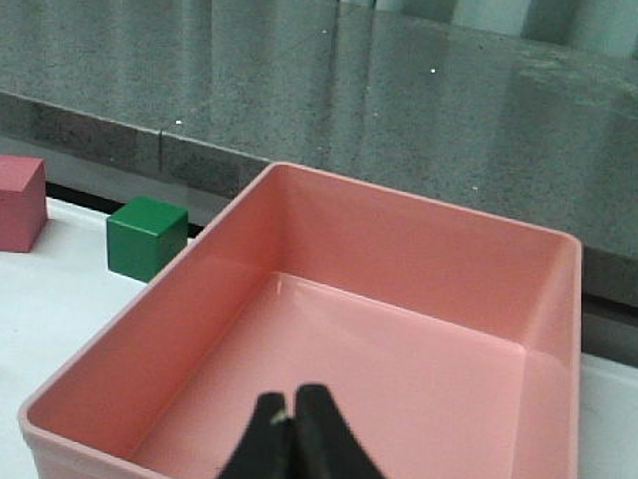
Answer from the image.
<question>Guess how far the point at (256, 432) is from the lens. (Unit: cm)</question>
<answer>9.5 cm.</answer>
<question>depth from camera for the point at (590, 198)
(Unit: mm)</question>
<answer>Its depth is about 601 mm.</answer>
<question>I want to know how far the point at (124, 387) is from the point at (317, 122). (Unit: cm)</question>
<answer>I'd say 35.9 cm.</answer>
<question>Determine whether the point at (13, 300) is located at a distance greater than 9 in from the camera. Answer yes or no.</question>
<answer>Yes</answer>
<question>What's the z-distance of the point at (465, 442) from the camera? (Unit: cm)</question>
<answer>The depth is 45.7 cm.</answer>
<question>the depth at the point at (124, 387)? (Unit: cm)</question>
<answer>Roughly 38.0 cm.</answer>
